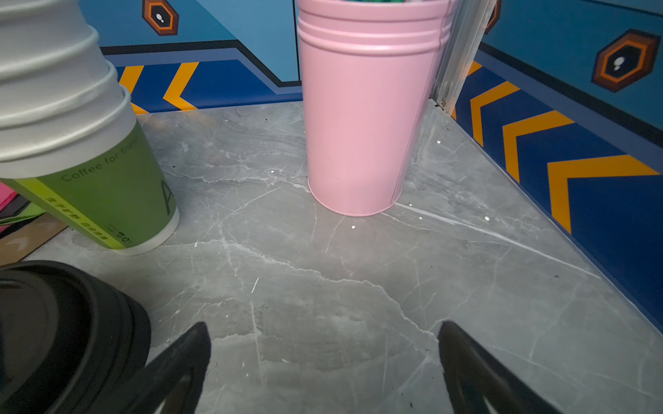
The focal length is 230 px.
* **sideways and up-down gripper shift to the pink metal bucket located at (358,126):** Right: 0.027 metres, up: 0.057 metres
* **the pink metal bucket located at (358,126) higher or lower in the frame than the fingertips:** Higher
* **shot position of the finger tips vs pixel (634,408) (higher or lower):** Higher
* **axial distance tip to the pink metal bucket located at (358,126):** 0.109 metres
